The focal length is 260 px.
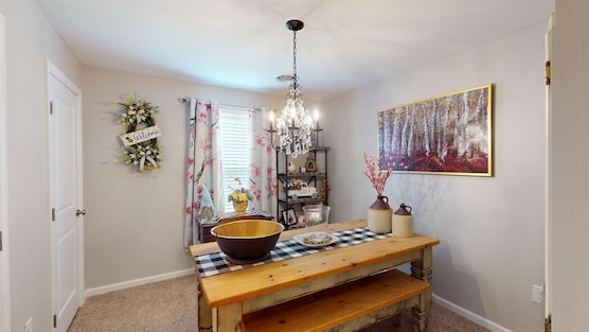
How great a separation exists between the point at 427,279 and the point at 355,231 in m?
0.66

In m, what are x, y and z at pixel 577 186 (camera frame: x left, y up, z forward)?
(-0.62, -0.04, 0.53)

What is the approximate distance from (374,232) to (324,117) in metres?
2.37

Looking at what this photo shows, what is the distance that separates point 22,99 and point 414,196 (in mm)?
3160

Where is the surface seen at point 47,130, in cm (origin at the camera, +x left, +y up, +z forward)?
(171, 24, 187)

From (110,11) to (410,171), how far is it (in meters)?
2.87

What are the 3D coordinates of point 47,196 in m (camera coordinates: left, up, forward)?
(1.71, -0.21, 1.87)

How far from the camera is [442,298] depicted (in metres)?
2.46

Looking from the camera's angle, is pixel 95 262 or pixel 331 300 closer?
pixel 331 300

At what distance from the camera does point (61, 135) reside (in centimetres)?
219

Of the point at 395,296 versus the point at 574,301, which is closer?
the point at 574,301

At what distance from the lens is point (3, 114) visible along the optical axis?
1325mm

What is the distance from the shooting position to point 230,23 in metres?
1.90

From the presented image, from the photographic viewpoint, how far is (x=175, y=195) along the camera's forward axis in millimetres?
3188

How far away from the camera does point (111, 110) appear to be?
9.38 feet

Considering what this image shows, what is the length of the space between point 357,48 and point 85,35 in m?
2.22

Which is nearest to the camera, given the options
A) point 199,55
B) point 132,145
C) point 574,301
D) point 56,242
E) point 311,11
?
point 574,301

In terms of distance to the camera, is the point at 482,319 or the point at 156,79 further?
the point at 156,79

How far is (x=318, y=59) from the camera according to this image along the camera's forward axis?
8.29 ft

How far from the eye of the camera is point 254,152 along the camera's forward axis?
3.62m

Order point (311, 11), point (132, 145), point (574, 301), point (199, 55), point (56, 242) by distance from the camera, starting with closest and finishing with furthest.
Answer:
point (574, 301) < point (311, 11) < point (56, 242) < point (199, 55) < point (132, 145)

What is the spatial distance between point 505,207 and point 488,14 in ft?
4.74

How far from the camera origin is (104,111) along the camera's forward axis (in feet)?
9.28
